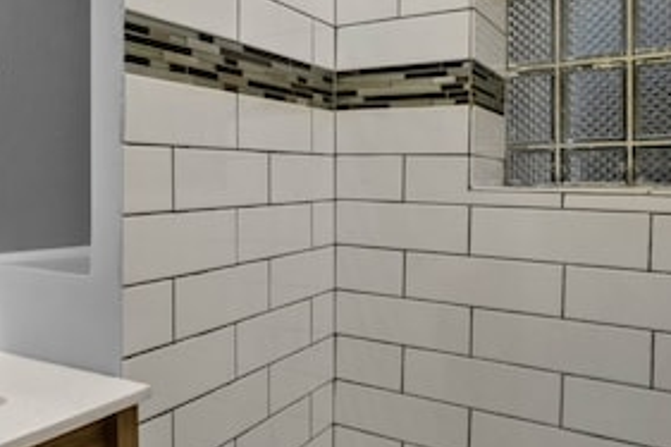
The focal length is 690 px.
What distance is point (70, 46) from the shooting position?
1539 mm

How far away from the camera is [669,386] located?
1485 mm

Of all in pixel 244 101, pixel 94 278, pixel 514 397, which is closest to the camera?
pixel 94 278

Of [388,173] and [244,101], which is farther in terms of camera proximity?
[388,173]

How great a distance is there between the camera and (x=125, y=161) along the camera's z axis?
1.01 m

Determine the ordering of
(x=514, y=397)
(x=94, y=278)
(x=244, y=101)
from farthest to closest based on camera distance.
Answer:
(x=514, y=397) → (x=244, y=101) → (x=94, y=278)

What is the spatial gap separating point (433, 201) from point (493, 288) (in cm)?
22

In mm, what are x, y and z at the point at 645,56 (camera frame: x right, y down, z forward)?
(654, -373, 1715)

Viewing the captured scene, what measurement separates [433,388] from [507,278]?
0.30 m

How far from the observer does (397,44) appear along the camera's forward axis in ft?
5.29

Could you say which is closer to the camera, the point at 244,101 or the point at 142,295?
the point at 142,295

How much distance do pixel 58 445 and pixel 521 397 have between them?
1026mm

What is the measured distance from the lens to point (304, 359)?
1.59m

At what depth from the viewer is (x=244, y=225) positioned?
1.32 metres

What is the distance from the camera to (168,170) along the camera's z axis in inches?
43.4

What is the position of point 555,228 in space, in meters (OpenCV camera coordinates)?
(0.42, 0.01, 1.54)

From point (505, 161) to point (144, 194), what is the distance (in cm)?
103

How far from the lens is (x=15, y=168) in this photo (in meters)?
1.38

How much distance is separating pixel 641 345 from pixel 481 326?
11.2 inches

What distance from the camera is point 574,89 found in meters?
1.78

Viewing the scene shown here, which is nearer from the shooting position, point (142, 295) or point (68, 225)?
point (142, 295)

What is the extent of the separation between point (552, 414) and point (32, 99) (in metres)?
1.29

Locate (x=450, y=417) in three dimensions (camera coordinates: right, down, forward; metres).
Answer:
(0.23, 0.43, 1.65)
